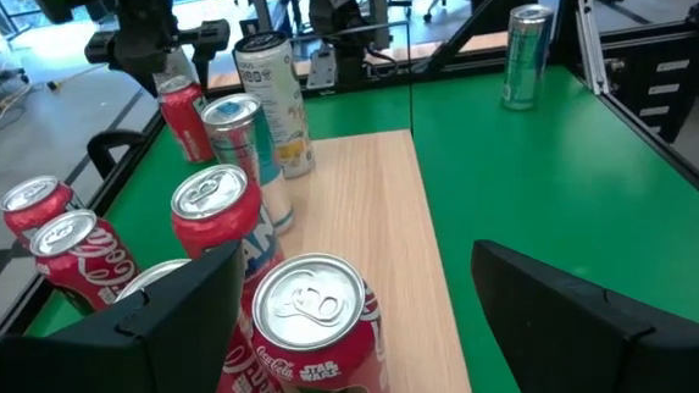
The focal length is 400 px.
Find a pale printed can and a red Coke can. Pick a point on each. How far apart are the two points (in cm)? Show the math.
Pale printed can: pixel (262, 50), depth: about 38.0 cm
Red Coke can: pixel (316, 339), depth: about 17.2 cm
Offset in the image plane: about 20.7 cm
Depth offset = 38.0 - 17.2 = 20.8 cm
Total distance = sqrt(offset in the image plane^2 + depth offset^2) = sqrt(20.7^2 + 20.8^2) = 29.3 cm
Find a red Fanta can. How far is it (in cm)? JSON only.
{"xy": [218, 214], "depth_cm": 25.3}
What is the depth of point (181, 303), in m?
0.07
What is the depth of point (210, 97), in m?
0.80
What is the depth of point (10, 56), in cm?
446.2
